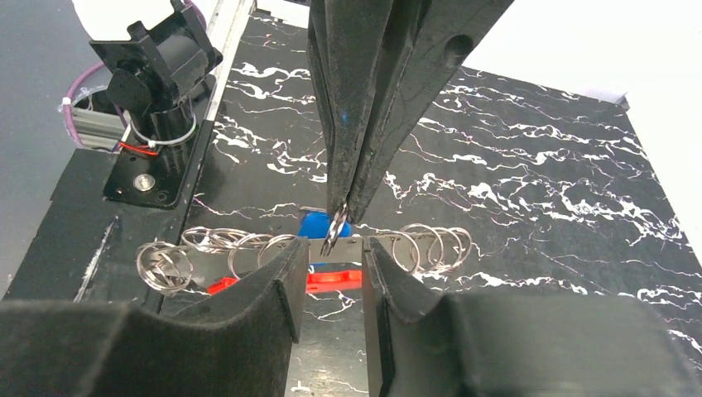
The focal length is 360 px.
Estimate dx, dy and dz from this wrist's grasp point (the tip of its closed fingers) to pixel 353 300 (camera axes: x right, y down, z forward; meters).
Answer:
(0.009, 0.083, 0.218)

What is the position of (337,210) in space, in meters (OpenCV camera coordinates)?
(-0.006, 0.003, 0.143)

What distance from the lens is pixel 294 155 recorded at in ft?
1.437

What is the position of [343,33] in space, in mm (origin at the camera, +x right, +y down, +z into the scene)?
(-2, -46, 98)

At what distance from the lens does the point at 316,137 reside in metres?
0.460

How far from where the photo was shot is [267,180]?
16.20 inches

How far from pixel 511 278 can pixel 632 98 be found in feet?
1.765

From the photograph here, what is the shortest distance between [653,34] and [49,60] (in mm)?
907

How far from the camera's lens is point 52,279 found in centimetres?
31.0

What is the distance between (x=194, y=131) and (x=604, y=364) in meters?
0.436

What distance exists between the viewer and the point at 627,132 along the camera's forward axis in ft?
2.104

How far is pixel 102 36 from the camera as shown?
0.276 meters

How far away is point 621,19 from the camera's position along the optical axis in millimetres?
593

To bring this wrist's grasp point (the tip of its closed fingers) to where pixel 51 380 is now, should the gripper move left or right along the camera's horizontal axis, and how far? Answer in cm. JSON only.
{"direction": "left", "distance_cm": 1.7}

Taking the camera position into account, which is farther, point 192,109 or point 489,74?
point 489,74

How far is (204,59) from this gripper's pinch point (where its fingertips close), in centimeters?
26.6

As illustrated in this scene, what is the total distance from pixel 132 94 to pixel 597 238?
1.908 feet

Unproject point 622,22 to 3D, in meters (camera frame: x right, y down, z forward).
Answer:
(0.456, -0.302, 0.597)

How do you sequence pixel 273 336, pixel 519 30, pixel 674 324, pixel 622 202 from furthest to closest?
1. pixel 519 30
2. pixel 622 202
3. pixel 674 324
4. pixel 273 336

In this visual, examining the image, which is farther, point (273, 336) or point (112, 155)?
point (112, 155)

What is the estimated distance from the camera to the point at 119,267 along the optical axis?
0.330 meters

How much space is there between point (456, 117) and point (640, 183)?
329mm

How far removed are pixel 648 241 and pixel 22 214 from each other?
763 millimetres

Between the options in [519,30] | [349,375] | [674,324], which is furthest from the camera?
[519,30]

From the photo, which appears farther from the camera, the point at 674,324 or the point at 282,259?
the point at 674,324

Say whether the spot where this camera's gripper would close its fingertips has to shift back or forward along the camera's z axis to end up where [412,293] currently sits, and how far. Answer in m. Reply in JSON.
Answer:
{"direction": "back", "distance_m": 0.063}

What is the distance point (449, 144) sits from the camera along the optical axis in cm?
51.4
